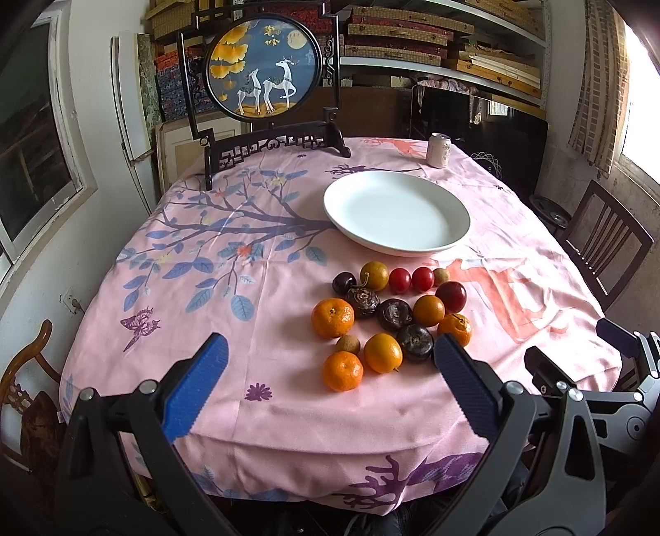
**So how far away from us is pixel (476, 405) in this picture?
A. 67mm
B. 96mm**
A

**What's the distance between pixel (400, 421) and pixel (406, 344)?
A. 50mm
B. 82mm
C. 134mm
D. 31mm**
B

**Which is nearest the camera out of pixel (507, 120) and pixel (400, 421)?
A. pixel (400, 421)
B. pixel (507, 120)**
A

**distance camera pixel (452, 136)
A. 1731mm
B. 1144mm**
B

